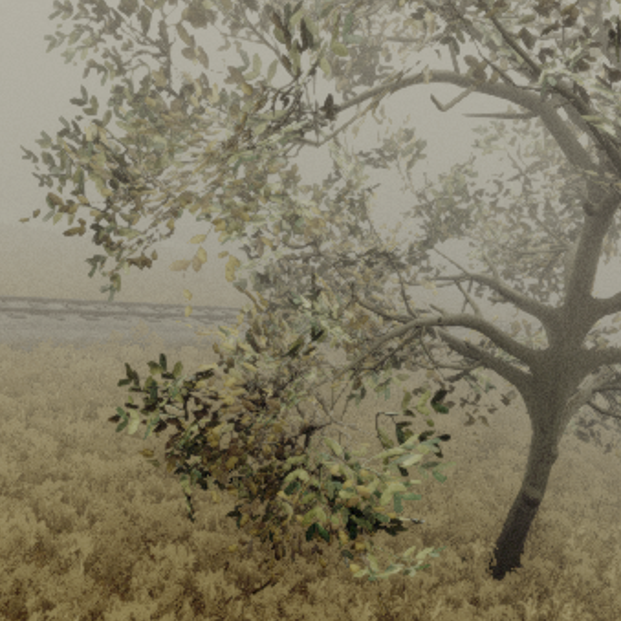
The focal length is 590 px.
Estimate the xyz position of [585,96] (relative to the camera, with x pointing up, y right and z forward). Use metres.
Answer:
(2.16, 2.79, 5.88)

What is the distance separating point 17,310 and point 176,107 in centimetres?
1232

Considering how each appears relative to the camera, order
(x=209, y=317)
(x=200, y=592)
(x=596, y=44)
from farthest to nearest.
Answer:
(x=209, y=317) → (x=200, y=592) → (x=596, y=44)

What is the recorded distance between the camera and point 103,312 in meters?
19.3

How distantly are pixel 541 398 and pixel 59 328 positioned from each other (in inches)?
546

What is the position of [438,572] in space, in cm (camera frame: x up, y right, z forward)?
(-410, 202, 903)

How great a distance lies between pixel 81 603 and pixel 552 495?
407 inches

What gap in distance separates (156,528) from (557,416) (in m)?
6.34

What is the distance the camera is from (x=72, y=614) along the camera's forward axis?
649 cm

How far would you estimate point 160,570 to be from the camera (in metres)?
7.77

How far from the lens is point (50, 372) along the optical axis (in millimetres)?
14039

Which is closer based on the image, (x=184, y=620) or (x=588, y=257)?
(x=184, y=620)

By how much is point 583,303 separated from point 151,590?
738cm

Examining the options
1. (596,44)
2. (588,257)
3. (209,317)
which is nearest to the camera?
(596,44)

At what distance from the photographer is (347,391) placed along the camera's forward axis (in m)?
17.3

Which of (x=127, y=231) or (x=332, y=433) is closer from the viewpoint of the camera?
(x=127, y=231)

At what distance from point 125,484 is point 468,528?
5.94 metres

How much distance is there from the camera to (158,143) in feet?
23.3

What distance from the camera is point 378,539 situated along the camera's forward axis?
941 cm

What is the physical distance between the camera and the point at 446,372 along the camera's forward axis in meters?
22.5

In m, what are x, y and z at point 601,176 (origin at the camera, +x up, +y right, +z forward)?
(2.00, 4.39, 8.70)

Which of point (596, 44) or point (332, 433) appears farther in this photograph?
point (332, 433)
